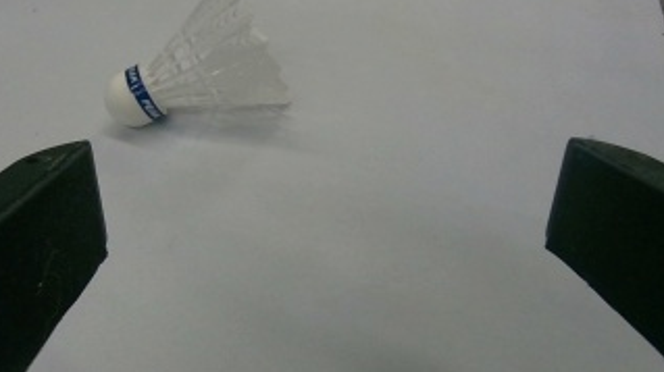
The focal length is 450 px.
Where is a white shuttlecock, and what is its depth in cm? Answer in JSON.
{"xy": [215, 71], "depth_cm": 20.3}
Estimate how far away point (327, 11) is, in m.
0.28
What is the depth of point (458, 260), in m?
0.15
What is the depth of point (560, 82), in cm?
21.5
